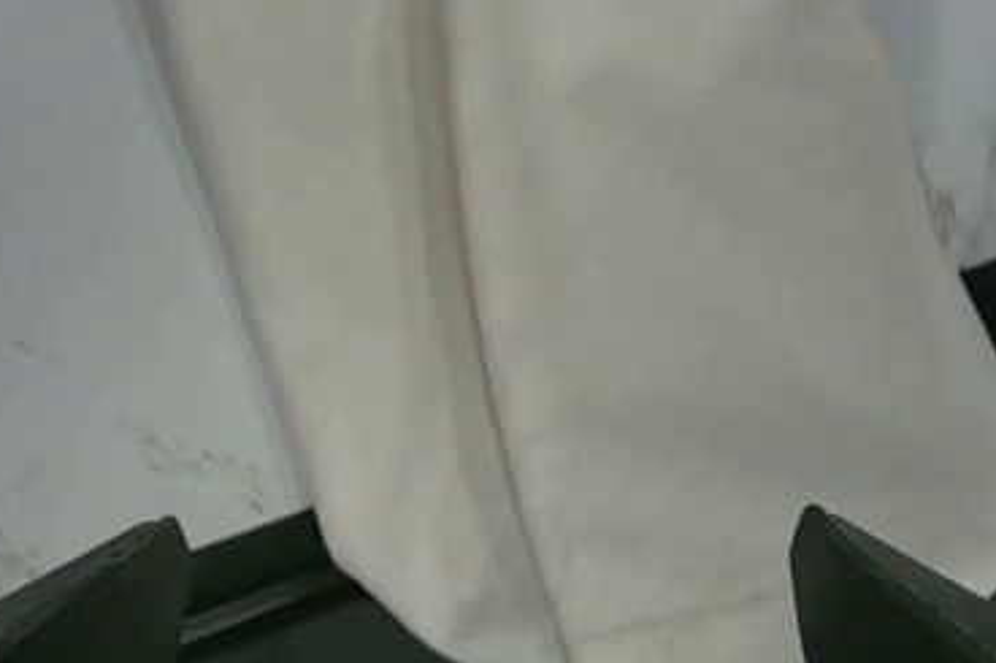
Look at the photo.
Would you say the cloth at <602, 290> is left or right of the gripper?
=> right
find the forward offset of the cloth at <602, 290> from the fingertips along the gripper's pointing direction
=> around 0.110m
